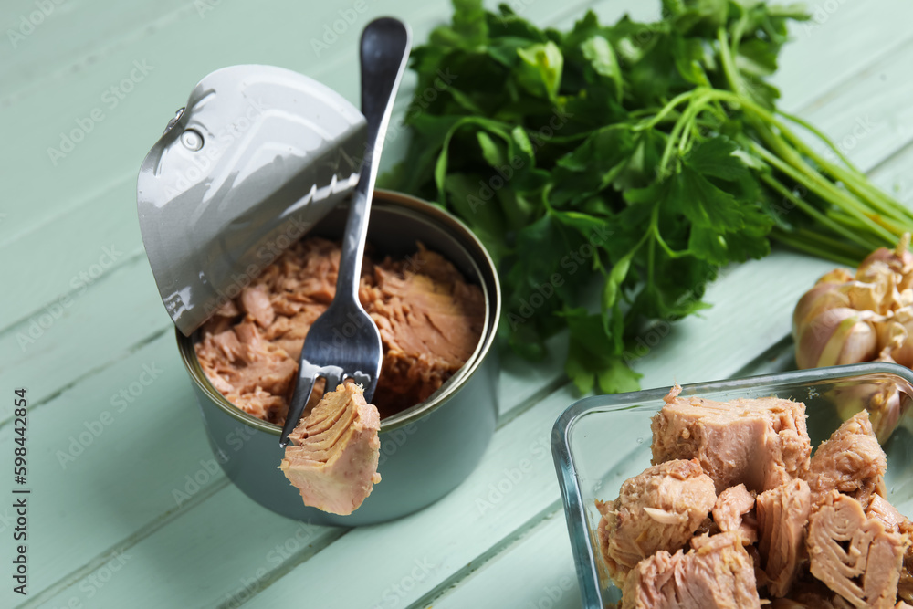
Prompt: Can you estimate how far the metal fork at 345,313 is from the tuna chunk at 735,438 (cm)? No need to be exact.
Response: Straight line: 11 cm.

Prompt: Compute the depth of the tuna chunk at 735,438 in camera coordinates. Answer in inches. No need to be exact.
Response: That's 12 in.

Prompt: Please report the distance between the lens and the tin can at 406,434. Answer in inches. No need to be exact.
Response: Somewhere near 13 in.

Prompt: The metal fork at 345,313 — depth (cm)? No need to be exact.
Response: Roughly 33 cm.

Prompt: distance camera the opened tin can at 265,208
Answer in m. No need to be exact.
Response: Maybe 0.33 m.

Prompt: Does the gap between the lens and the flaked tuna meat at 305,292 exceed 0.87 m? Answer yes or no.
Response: no

